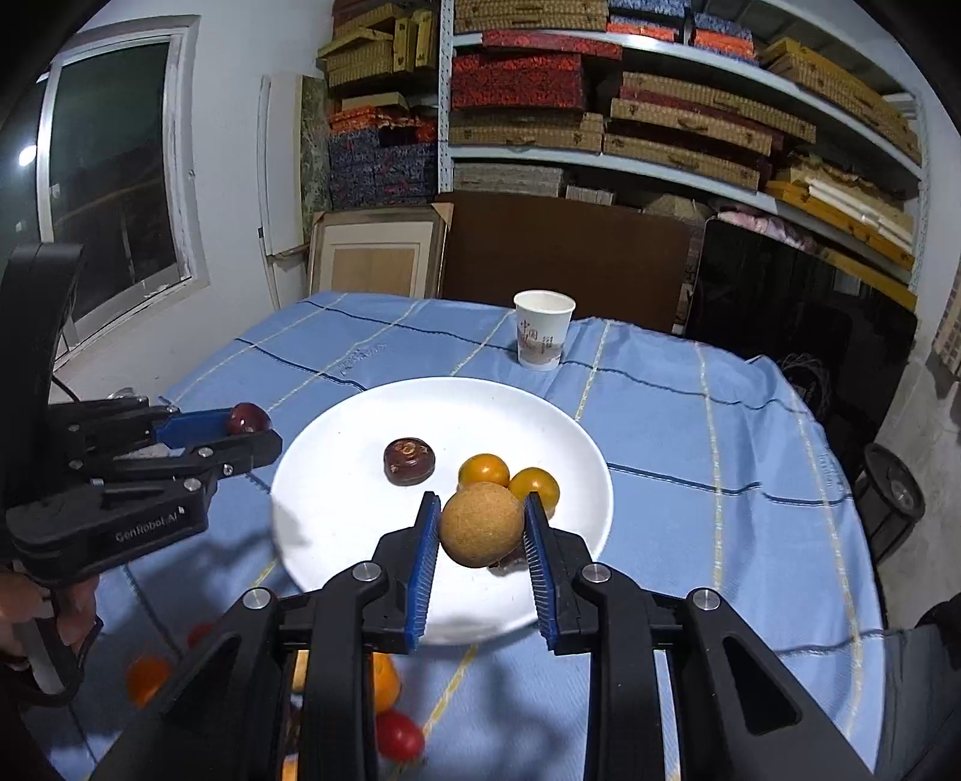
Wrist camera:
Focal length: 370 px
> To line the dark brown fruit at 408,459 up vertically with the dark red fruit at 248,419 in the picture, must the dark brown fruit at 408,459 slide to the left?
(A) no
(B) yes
(B)
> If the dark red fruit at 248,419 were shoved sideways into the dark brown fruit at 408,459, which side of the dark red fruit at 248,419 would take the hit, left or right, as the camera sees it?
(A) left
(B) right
(B)
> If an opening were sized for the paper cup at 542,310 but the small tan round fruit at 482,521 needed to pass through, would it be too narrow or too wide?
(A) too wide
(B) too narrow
(A)
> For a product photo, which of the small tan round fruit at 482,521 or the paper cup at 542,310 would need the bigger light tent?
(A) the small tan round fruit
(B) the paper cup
(B)
